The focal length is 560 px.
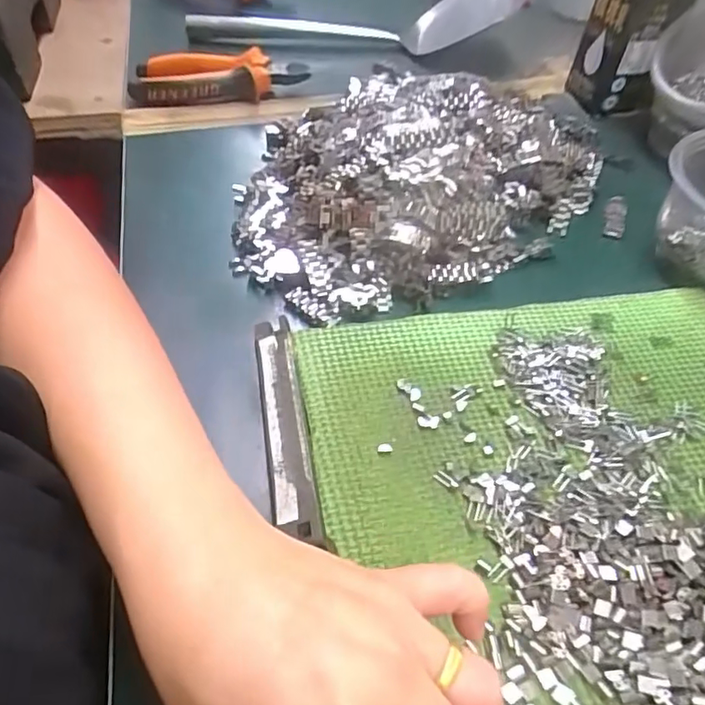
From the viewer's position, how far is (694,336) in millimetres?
340

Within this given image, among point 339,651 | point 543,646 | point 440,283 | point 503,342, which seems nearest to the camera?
point 339,651

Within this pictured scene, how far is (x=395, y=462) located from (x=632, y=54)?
414 mm

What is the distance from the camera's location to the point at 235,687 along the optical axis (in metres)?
0.138

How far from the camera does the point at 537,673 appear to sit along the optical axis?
0.684ft

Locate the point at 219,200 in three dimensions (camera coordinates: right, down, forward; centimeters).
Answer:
(-9.9, -11.0, 42.0)

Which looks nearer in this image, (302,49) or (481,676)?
(481,676)

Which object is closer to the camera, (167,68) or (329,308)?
(329,308)

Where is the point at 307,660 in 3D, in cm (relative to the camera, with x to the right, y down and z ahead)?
(-1.2, 8.4, 14.3)

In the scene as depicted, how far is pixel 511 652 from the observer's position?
214 millimetres

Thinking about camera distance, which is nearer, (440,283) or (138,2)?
(440,283)

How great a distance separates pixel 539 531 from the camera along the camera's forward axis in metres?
0.246

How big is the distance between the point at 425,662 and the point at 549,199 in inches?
13.69

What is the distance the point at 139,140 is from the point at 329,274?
242 millimetres

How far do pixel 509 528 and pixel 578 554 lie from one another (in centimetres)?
2.9

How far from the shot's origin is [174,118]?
49.3 cm

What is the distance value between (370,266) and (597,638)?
0.231 meters

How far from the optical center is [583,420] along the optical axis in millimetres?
290

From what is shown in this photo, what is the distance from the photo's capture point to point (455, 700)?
160 mm

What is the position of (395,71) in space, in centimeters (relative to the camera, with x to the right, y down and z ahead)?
(3.5, -24.2, 51.9)

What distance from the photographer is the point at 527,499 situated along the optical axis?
257mm

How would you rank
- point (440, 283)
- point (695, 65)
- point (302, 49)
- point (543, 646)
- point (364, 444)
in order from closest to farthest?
point (543, 646) → point (364, 444) → point (440, 283) → point (695, 65) → point (302, 49)

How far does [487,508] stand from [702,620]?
3.60 inches
